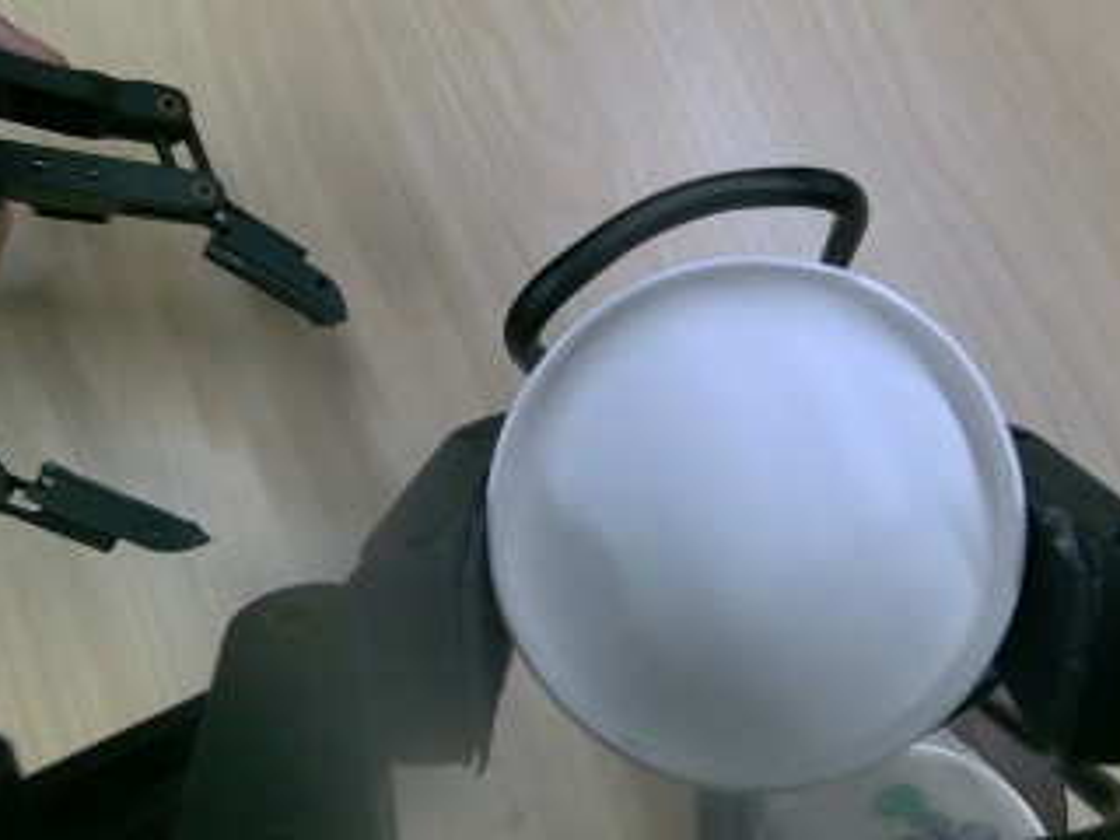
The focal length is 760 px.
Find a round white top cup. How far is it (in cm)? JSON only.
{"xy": [757, 484], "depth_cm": 7.9}
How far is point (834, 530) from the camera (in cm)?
7.8
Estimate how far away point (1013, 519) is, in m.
0.077
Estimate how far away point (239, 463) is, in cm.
25.4
